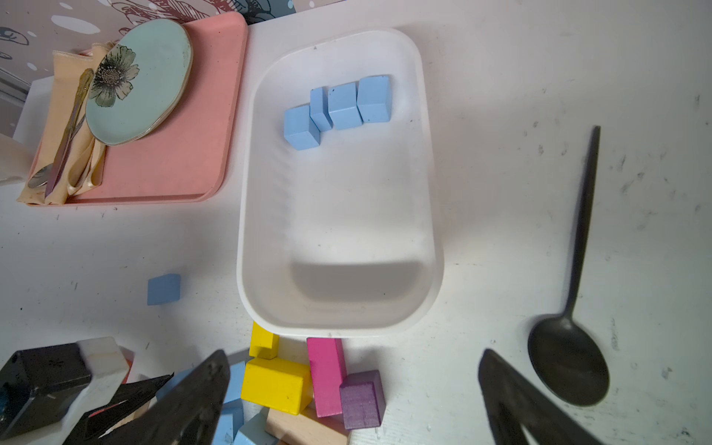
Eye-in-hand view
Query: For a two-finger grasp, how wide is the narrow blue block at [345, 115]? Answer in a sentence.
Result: The narrow blue block at [345, 115] is roughly 2.9 cm across.
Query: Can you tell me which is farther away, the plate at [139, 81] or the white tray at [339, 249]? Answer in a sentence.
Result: Ranking the plate at [139, 81] and the white tray at [339, 249] by depth, the farther comes out as the plate.
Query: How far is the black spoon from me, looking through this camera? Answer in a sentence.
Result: The range from the camera to the black spoon is 18.1 cm.
